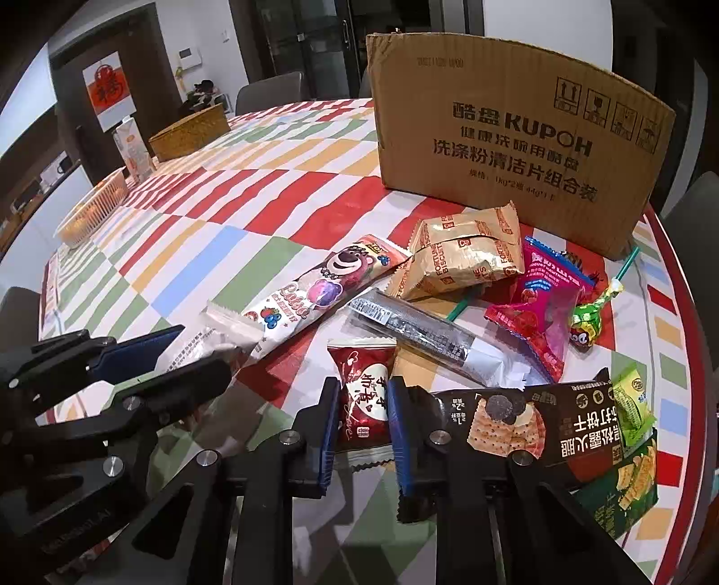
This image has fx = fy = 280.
1. Determine whether the point at 277,370 is positioned at a distance of less than 200 millimeters from the camera. Format: JSON
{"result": true}
2. Does the point at 397,164 sit beyond the 160 millimeters mark from the camera? Format: JSON
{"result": true}
3. Depth estimate for the point at 390,263, please. Report lengths in mm. Format: JSON
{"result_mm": 178}
4. What's the distance from my viewpoint to the point at 506,230? Report lengths in mm. Format: JSON
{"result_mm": 140}
5. The point at 506,230 from the point at 390,263, distance? Report lengths in mm. Format: JSON
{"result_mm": 77}
6. What's the distance from my viewpoint to the point at 183,234? Report lengths in mm. Format: JSON
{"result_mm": 261}
7. Quick one: depth of the point at 223,294? Report lengths in mm. Format: JSON
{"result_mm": 191}
8. Estimate the camera's range to the point at 149,398. Report lengths in mm. Format: JSON
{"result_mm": 75}
